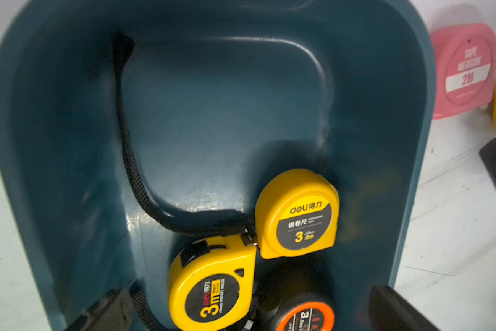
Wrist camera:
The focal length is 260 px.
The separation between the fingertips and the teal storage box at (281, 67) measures 11.5 cm.
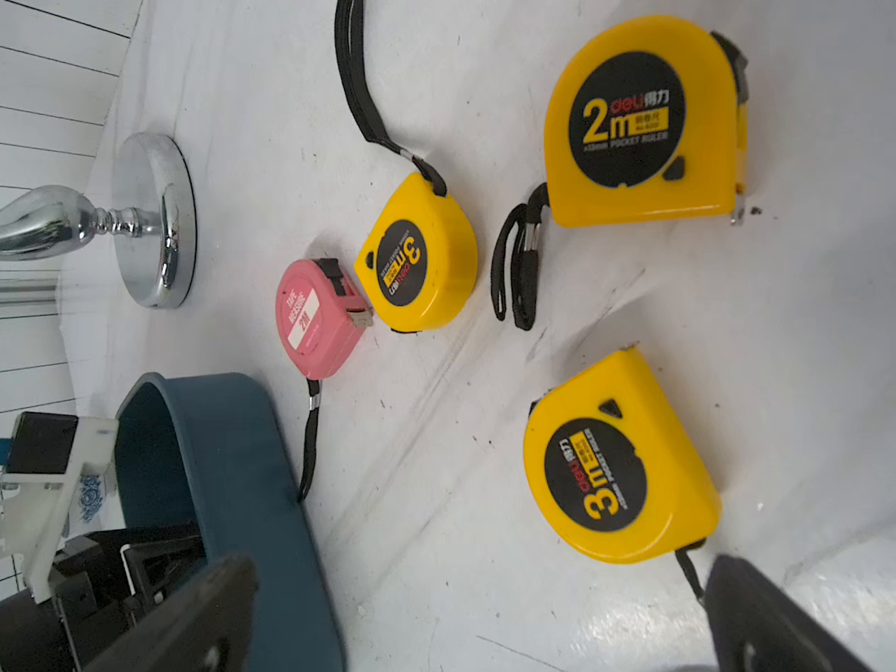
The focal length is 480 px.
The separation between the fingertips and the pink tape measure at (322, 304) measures 19.0 cm.
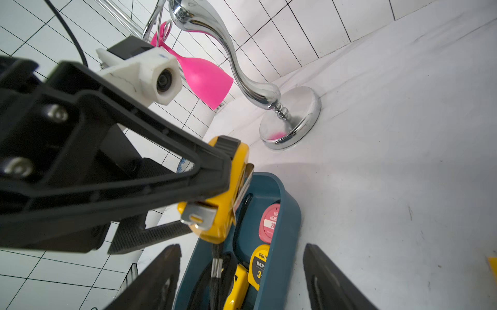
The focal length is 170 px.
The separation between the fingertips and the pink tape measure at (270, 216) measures 19.1 cm.
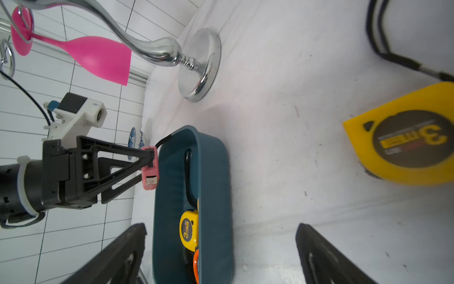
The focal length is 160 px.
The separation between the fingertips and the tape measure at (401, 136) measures 12.9 cm.
